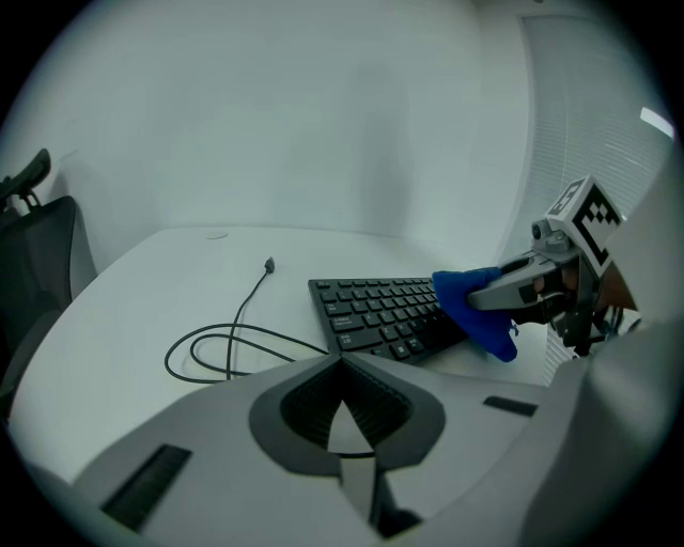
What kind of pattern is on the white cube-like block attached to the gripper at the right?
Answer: Black and white square marker pattern
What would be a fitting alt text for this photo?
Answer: A robotic gripper holds a blue cloth against a black keyboard on a white table.
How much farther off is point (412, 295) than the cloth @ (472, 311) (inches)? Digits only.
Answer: 2.1
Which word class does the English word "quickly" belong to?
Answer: Adverb
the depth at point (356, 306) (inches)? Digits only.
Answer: 6.3
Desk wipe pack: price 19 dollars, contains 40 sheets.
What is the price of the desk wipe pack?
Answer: 19 dollars
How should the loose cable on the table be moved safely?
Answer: Lift it gently, without yanking
